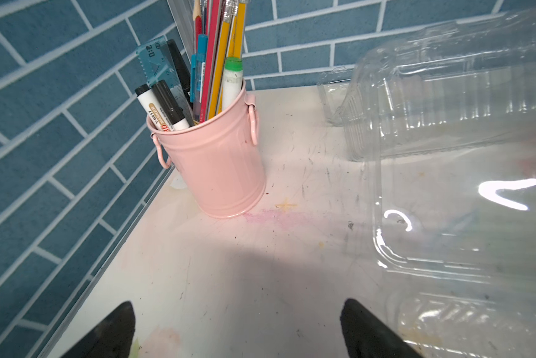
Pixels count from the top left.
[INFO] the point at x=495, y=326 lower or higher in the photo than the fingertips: Lower.
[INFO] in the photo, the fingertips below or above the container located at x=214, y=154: Below.
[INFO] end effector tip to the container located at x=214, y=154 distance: 12 cm.
